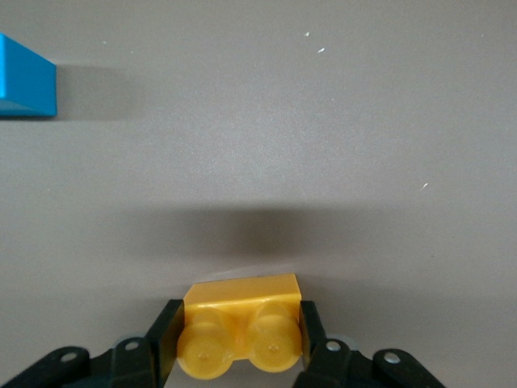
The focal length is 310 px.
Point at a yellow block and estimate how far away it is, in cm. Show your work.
Pixel: (243, 318)
Edges: (234, 279), (242, 359)
Span in the image = sqrt((242 - 234)^2 + (359 - 279)^2) = 80 px
True span ≈ 4.3 cm
Depth = focal length * true span / span in the image = 310 * 4.3 / 80 = 16.7 cm
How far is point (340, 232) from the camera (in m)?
0.188
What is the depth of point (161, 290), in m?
0.190
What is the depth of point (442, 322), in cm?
19.0
